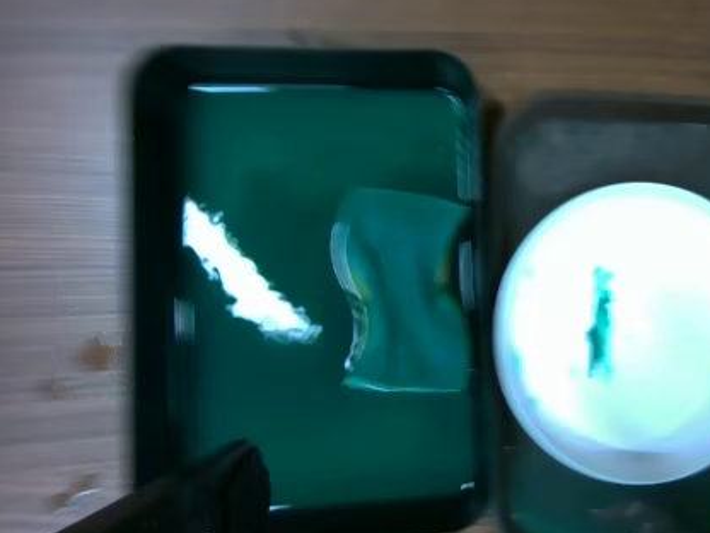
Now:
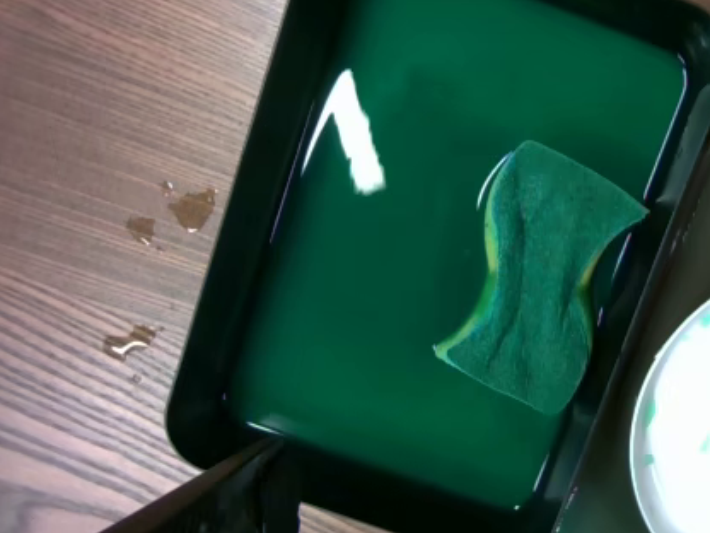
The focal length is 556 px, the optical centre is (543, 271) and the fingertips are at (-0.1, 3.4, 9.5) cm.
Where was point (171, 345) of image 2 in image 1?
[116, 480]
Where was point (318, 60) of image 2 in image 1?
[163, 193]
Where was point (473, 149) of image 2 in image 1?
[316, 214]
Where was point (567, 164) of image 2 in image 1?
[389, 195]
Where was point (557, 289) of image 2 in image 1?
[419, 292]
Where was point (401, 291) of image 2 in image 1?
[302, 347]
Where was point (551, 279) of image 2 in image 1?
[411, 285]
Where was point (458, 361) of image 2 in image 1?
[365, 379]
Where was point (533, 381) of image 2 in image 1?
[432, 371]
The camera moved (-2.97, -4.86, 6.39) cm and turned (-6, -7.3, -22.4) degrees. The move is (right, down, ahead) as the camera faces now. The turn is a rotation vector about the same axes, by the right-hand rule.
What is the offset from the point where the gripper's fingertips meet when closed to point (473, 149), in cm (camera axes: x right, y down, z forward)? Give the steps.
In image 1: (316, 214)
Lens distortion: small
With the camera's turn undone = (316, 214) rotated by (6, 7.3, 22.4) degrees = (438, 91)
Parallax in y = 91 - 149 = -58 px
Pixels from centre = 91 - 271 = -180 px
Depth = (focal length * move down - pixels from centre * move ahead) / parallax = (556 * (-4.86) - (-180) * 6.39) / (-58) = (-2702.16 - (-1150.2)) / (-58) = -1551.96 / (-58) = 26.8 cm
Right of the camera = (x - centre x) * depth / focal length = (473 - 543) * 26.8 / 556 = -3.4 cm
Down from the camera = (y - centre y) * depth / focal length = (149 - 271) * 26.8 / 556 = -5.9 cm
From the fingertips = (right, down, depth) - fingertips = (-3.4, -5.9, 26.8) - (-0.1, 3.4, 9.5) = (-3.3, -9.3, 17.3) cm
Between the fingers? no
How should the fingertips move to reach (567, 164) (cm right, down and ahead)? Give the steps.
In image 1: (389, 195)
Lens distortion: small
With the camera's turn undone = (389, 195) rotated by (6, 7.3, 22.4) degrees = (510, 99)
Parallax in y = 99 - 164 = -65 px
Pixels from centre = 99 - 271 = -172 px
Depth = (focal length * move down - pixels from centre * move ahead) / parallax = (556 * (-4.86) - (-172) * 6.39) / (-65) = (-2702.16 - (-1099.08)) / (-65) = -1603.08 / (-65) = 24.7 cm
Right of the camera = (x - centre x) * depth / focal length = (567 - 543) * 24.7 / 556 = 1.1 cm
Down from the camera = (y - centre y) * depth / focal length = (164 - 271) * 24.7 / 556 = -4.8 cm
From the fingertips = (right, down, depth) - fingertips = (1.1, -4.8, 24.7) - (-0.1, 3.4, 9.5) = (1.2, -8.2, 15.2) cm
Between the fingers? no
